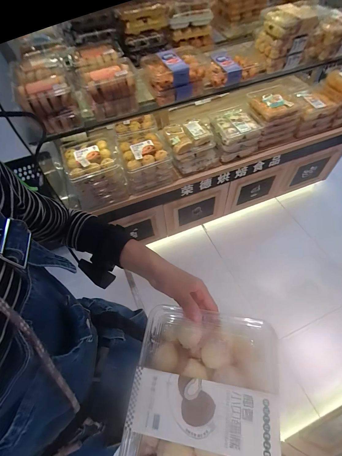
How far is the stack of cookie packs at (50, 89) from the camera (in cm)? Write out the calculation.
Opposite edges: (30, 55), (58, 133)
True span ≈ 29.7 cm
Apparent span = √((58 - 30)² + (133 - 55)²) = 83 px
Focal length ≈ 240 px
Distance = focal length · true span / apparent span = 240 · 29.7 / 83 = 85.9 cm
